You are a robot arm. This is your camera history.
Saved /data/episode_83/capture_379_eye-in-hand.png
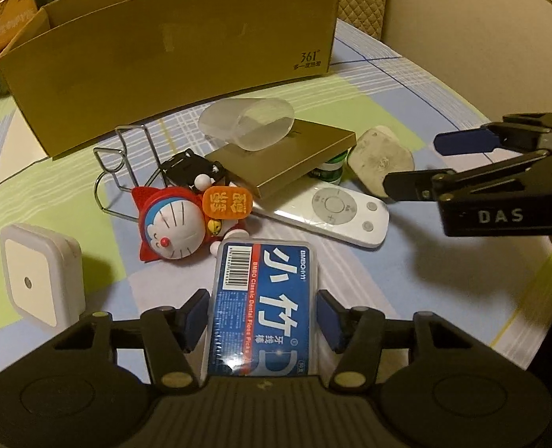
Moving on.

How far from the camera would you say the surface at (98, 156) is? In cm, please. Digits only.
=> 22.6
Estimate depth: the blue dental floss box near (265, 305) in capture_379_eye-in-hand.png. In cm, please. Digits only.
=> 14.3
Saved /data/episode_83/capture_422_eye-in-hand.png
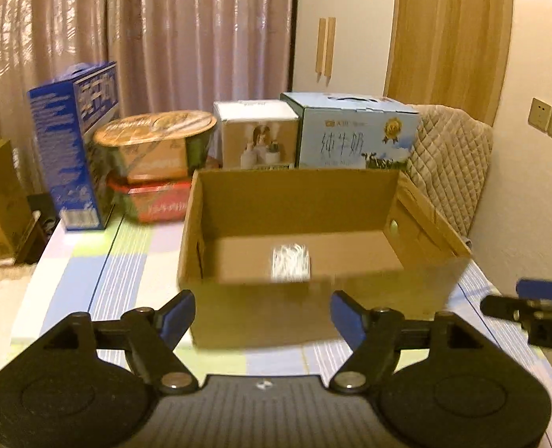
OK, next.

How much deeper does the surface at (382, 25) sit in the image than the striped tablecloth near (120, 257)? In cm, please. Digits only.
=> 15.8
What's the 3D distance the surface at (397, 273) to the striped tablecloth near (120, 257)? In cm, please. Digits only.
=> 40.4
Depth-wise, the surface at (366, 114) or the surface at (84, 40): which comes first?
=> surface at (366, 114)
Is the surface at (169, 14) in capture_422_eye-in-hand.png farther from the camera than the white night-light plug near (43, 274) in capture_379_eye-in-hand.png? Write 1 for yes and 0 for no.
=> 1
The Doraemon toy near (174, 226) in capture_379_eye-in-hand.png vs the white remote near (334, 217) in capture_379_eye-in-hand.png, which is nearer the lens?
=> Doraemon toy
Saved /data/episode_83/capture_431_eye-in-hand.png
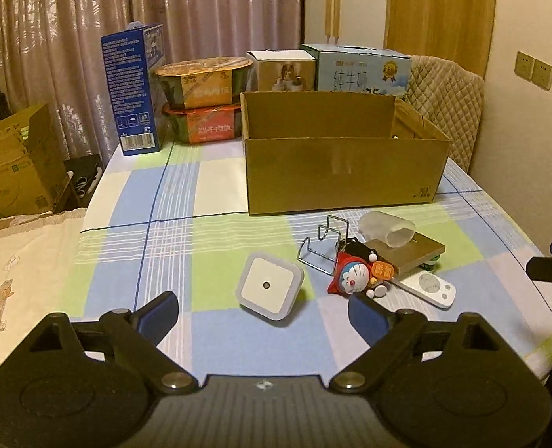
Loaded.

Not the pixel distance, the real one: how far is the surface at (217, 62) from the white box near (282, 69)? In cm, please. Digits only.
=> 14.1
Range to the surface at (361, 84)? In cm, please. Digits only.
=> 63.3
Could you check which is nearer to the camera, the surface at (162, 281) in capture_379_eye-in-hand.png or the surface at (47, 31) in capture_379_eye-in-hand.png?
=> surface at (162, 281) in capture_379_eye-in-hand.png
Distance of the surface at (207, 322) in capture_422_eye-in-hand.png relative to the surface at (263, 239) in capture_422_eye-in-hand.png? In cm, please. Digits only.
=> 23.1
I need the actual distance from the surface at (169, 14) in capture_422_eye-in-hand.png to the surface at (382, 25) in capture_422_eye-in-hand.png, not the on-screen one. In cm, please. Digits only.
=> 100.1
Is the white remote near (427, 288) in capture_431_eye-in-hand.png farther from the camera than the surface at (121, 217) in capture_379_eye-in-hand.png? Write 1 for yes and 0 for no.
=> 1
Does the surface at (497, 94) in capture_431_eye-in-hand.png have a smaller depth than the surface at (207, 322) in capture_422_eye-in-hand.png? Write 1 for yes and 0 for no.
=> 0
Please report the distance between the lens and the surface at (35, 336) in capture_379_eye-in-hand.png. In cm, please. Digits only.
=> 14.5
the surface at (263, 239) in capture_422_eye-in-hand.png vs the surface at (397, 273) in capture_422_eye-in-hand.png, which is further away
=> surface at (263, 239) in capture_422_eye-in-hand.png
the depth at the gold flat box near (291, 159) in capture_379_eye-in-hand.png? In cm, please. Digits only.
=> 19.1
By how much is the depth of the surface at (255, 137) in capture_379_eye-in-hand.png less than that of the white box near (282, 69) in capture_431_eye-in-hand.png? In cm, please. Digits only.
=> 36.5
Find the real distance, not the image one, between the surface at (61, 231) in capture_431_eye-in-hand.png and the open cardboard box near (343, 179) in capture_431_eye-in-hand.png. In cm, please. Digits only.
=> 88.3
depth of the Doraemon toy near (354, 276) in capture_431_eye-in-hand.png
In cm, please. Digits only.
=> 31.7
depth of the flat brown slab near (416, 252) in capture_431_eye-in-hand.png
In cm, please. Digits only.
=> 35.0
